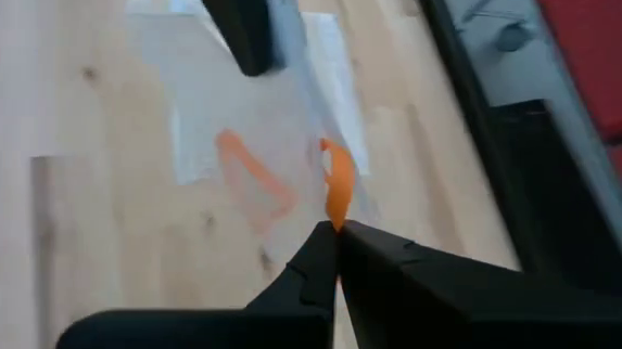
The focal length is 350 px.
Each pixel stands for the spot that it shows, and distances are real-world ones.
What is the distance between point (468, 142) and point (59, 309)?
1.152ft

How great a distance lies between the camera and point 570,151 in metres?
0.640

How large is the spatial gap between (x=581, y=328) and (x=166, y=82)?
27.2 centimetres

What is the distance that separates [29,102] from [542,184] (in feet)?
2.218

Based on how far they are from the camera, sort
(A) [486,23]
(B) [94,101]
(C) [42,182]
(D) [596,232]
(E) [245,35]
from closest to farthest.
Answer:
(E) [245,35], (C) [42,182], (B) [94,101], (D) [596,232], (A) [486,23]

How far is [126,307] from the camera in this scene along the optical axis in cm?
20.4

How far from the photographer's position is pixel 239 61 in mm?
96

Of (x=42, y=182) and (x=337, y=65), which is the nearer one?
(x=42, y=182)

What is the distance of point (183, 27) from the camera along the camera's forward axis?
0.276 metres

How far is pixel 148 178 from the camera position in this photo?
0.231 metres

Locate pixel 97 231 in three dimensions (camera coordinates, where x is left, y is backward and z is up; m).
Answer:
(0.132, -0.211, -0.035)

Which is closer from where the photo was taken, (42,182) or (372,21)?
(42,182)

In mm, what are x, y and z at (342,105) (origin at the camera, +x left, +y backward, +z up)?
(-27, -307, 60)

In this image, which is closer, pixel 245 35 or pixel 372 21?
pixel 245 35

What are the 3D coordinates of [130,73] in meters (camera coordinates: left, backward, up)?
(0.131, -0.249, 0.074)

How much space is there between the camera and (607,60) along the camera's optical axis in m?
0.981

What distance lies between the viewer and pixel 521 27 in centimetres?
151.6

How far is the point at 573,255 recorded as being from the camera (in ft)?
1.845

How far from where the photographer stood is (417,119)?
0.333 meters

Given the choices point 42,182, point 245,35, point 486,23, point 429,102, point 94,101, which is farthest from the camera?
point 486,23

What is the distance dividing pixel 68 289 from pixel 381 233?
0.196 m

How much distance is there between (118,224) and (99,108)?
0.269 ft
